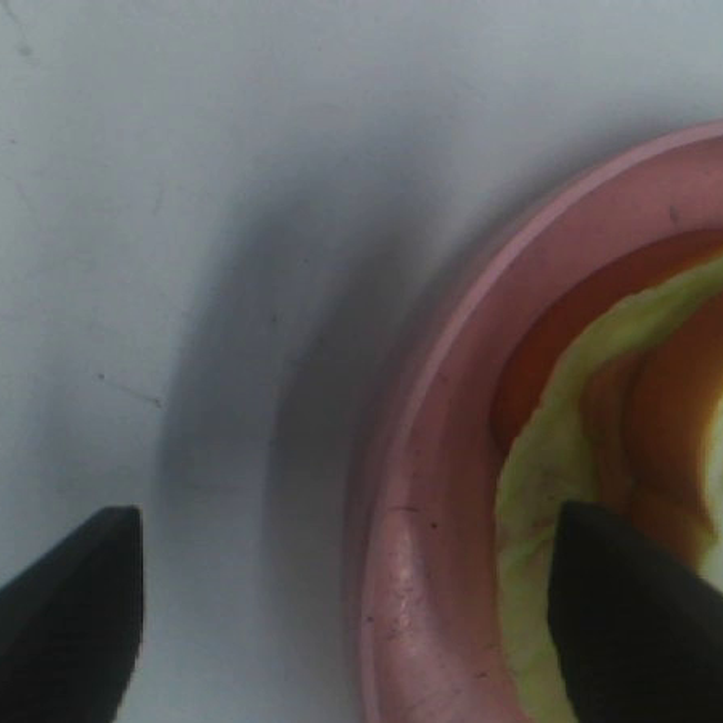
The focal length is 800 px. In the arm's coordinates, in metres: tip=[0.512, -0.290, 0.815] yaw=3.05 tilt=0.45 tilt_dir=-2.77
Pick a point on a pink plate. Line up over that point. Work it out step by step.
Pink plate: at (442, 714)
Where the gripper would land: (235, 458)
Gap right in the picture ≈ 0.048 m
Gap up in the picture ≈ -0.067 m
Picture right, in the arm's axes = (cos(yaw), sin(yaw)) = (cos(3.05), sin(3.05)) = (-0.996, 0.091)
Picture up, in the arm's axes = (-sin(yaw), cos(yaw)) = (-0.091, -0.996)
Move = gap right × picture right + gap up × picture up = 0.048 × (-0.996, 0.091) + (-0.067) × (-0.091, -0.996) = (-0.042, 0.071) m
New position = tip + move = (0.512, -0.290) + (-0.042, 0.071) = (0.470, -0.219) m
Distance to move = √((-0.042)² + 0.071²) = 0.082 m
Lined up to begin with (within 0.02 m)? 0.082 ≥ 0.02, so no
